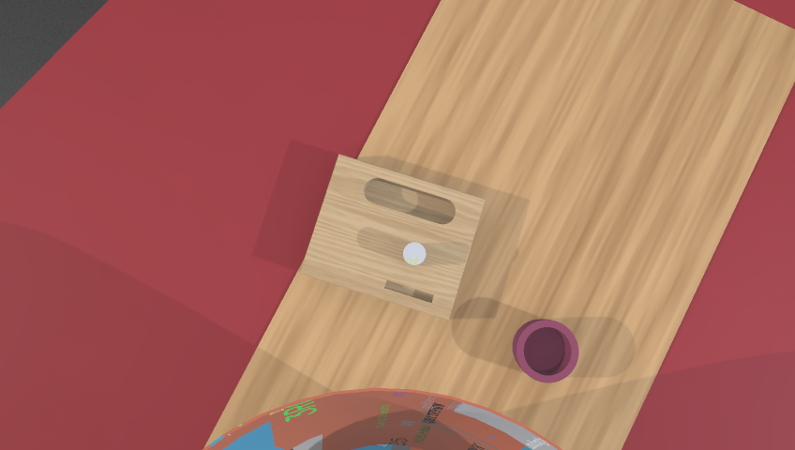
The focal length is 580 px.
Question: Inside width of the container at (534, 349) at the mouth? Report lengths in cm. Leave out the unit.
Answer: 2.6

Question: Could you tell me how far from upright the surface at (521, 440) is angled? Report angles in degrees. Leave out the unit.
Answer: 24

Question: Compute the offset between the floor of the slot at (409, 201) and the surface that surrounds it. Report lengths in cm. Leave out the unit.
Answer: 1.0

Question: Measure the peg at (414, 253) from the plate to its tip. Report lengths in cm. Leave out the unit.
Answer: 1.2

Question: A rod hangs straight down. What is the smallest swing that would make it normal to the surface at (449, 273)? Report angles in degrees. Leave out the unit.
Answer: 0

